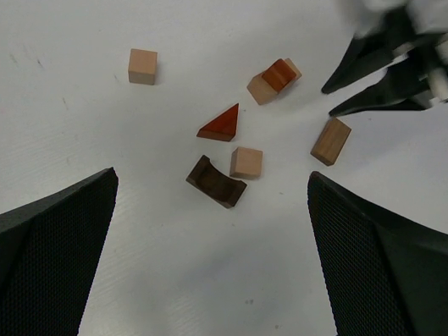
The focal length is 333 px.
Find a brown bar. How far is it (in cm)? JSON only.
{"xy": [330, 140], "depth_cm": 42.5}
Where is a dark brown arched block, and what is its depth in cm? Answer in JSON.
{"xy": [216, 182], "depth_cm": 38.2}
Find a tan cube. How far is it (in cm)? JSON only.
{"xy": [246, 162], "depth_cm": 37.5}
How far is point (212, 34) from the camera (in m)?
0.45
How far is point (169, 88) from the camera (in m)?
0.41
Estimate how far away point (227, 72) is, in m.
0.43
